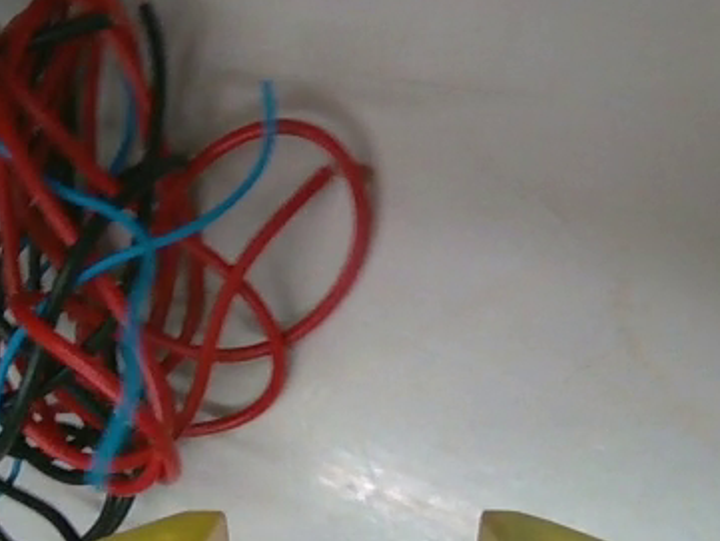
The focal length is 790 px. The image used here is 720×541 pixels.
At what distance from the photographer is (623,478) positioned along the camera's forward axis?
14.1 centimetres

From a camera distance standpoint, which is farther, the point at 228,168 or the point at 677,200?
the point at 228,168

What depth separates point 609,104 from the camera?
0.13m

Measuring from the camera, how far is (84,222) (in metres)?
0.15

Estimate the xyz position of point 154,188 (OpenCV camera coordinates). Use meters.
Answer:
(-0.043, -0.017, 0.164)

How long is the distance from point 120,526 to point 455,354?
0.11 metres

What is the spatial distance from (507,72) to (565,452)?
0.231 feet

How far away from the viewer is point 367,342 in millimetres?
164

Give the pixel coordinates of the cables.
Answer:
[68,250]

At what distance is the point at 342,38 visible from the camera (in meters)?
0.16

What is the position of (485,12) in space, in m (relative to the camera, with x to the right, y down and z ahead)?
(0.023, -0.047, 0.143)

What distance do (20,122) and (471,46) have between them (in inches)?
3.44

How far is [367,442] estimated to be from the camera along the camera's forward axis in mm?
167

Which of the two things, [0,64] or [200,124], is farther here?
[200,124]

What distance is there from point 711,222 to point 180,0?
12.1cm

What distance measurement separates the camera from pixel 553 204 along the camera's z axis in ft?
0.46

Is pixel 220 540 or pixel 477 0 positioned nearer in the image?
pixel 220 540

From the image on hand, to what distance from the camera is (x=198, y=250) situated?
0.551 feet
